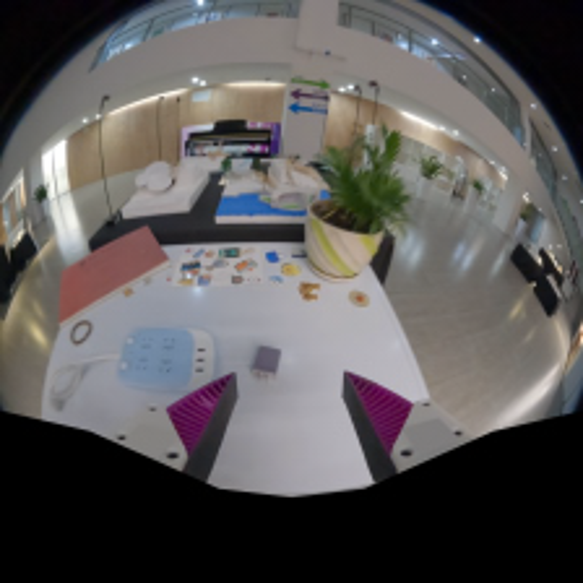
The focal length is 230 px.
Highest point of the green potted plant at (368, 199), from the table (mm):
340
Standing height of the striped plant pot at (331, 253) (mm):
145
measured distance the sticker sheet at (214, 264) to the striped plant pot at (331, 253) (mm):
288
